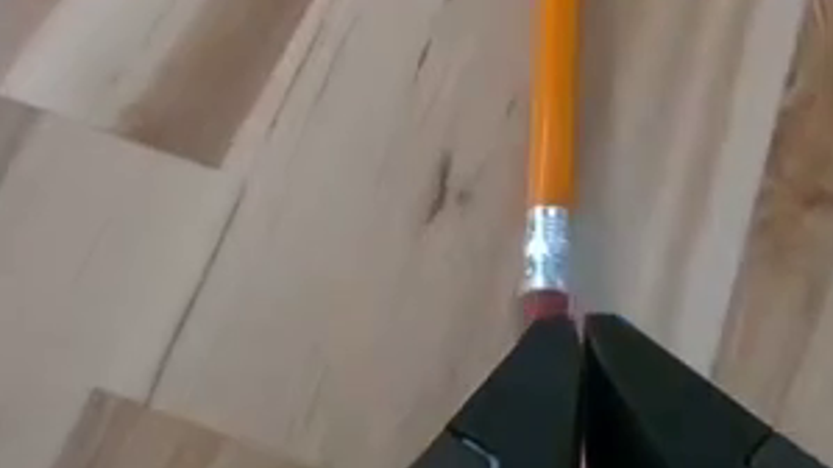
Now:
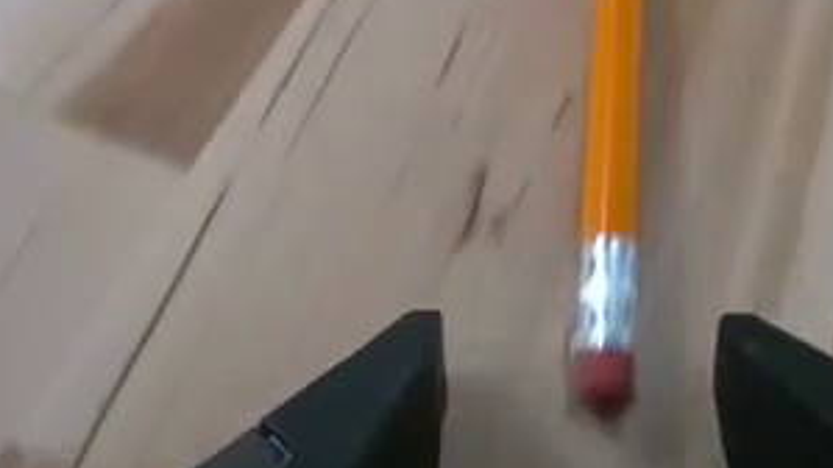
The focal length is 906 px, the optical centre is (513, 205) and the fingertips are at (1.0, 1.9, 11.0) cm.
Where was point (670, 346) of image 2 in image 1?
[600, 288]
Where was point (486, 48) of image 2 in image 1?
[449, 55]
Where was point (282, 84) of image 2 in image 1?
[285, 98]
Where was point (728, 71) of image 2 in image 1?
[653, 58]
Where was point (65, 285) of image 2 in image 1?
[128, 269]
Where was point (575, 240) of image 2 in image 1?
[522, 208]
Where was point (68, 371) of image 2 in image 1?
[135, 334]
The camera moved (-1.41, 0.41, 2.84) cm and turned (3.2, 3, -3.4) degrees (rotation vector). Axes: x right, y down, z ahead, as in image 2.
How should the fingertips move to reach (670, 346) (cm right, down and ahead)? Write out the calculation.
In image 1: (600, 288)
Lens distortion: small
With the camera's turn undone = (600, 288) rotated by (-3.2, -3, 3.4) degrees = (546, 343)
Shift in x = 546 − 670 = -124 px
Pixels from centre = 546 − 513 = 33 px
Depth = (focal length × move right − pixels from centre × move ahead) / shift = (906 × (-1.41) − 33 × 2.84) / (-124) = (-1277.46 − 93.72) / (-124) = -1371.18 / (-124) = 11.1 cm
Right of the camera = (x − centre x) × depth / focal length = (670 − 513) × 11.1 / 906 = 1.9 cm
Down from the camera = (y − centre y) × depth / focal length = (346 − 205) × 11.1 / 906 = 1.7 cm
Offset = (right, down, depth) − fingertips = (1.9, 1.7, 11.1) − (1.0, 1.9, 11.0) = (0.9, -0.2, 0.1) cm
Between the fingers? yes
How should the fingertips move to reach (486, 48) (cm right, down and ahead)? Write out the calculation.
In image 1: (449, 55)
Lens distortion: small
With the camera's turn undone = (449, 55) rotated by (-3.2, -3, 3.4) degrees = (409, 101)
Shift in x = 409 − 486 = -77 px
Pixels from centre = 409 − 513 = -104 px
Depth = (focal length × move right − pixels from centre × move ahead) / shift = (906 × (-1.41) − (-104) × 2.84) / (-77) = (-1277.46 − (-295.36)) / (-77) = -982.1 / (-77) = 12.8 cm
Right of the camera = (x − centre x) × depth / focal length = (486 − 513) × 12.8 / 906 = -0.4 cm
Down from the camera = (y − centre y) × depth / focal length = (48 − 205) × 12.8 / 906 = -2.2 cm
Offset = (right, down, depth) − fingertips = (-0.4, -2.2, 12.8) − (1.0, 1.9, 11.0) = (-1.4, -4.1, 1.8) cm
Between the fingers? no
